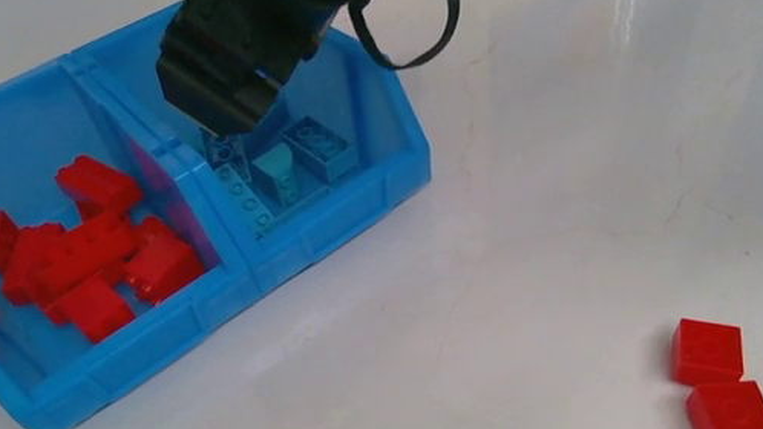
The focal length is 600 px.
The small red plastic brick near x=707, y=350 width, in cm? Answer in a sentence.
A grasp on the small red plastic brick near x=707, y=350 requires a jaw opening of about 3.6 centimeters.
